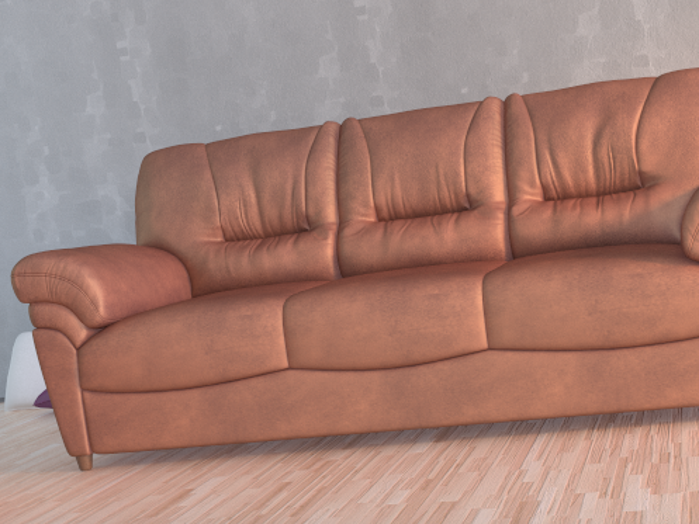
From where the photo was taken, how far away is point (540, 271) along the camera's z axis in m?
3.26

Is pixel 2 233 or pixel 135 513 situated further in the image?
pixel 2 233

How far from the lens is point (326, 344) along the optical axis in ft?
11.1

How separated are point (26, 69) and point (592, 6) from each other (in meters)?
2.43

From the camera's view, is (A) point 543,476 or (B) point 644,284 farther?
(B) point 644,284

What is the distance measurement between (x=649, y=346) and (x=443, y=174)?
41.4 inches

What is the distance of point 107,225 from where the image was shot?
17.9 ft

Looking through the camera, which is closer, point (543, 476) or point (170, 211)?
point (543, 476)

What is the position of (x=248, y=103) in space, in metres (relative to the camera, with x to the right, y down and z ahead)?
(-0.42, -0.66, 5.25)

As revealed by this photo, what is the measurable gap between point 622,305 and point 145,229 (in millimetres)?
1810

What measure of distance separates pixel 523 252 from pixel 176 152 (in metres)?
1.29

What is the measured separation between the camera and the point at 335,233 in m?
4.06

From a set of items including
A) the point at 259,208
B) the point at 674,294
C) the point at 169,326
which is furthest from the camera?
the point at 259,208

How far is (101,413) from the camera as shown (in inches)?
142

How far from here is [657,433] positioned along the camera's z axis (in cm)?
314

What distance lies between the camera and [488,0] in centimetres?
496

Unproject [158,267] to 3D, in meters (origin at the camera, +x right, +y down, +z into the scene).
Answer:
(-0.61, 0.02, 4.02)

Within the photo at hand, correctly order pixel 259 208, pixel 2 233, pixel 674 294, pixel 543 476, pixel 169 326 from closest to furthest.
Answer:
pixel 543 476 → pixel 674 294 → pixel 169 326 → pixel 259 208 → pixel 2 233

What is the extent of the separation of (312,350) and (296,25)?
2.14m

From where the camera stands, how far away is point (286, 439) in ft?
11.4

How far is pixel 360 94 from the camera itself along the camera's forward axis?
202 inches

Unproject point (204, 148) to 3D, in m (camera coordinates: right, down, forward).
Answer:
(-0.50, -0.39, 4.35)

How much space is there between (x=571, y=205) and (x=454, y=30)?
1.40 metres
